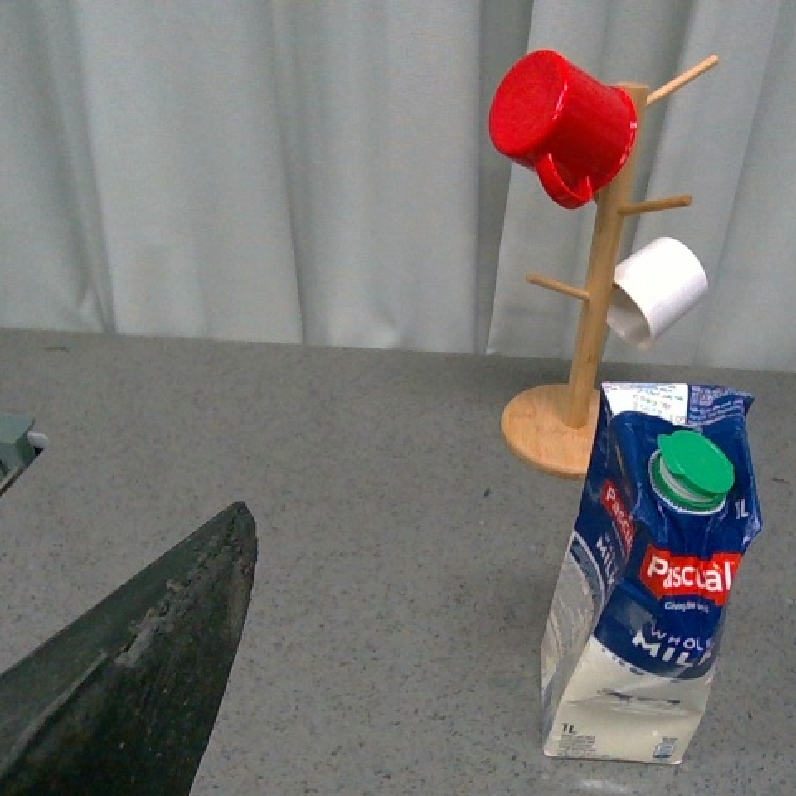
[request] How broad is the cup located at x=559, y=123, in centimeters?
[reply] Around 9.1 centimeters, I'd say.
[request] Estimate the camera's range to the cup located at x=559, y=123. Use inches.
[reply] The camera is 15.1 inches from the cup located at x=559, y=123.
